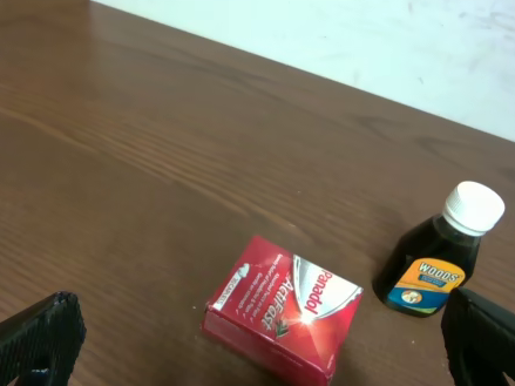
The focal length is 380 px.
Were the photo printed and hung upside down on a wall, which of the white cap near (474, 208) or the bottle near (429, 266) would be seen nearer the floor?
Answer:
the white cap
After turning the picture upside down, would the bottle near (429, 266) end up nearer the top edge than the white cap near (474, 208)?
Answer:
yes
